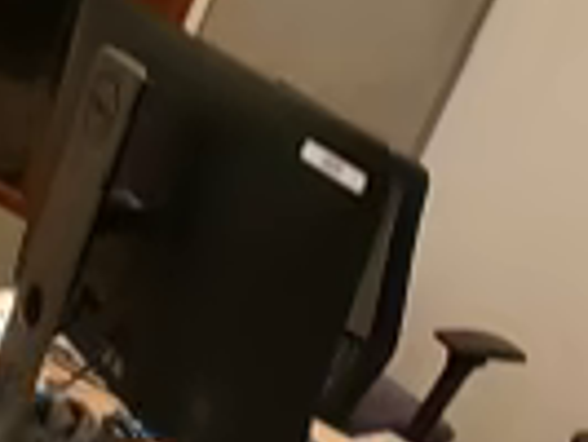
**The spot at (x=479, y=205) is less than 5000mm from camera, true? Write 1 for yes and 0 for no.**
1

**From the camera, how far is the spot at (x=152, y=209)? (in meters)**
1.130

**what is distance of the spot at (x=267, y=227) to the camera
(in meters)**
0.997

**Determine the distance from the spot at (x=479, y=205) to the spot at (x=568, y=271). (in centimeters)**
25.3

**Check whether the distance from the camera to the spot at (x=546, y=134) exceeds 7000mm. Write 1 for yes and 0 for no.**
0

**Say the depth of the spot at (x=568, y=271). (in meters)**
3.110

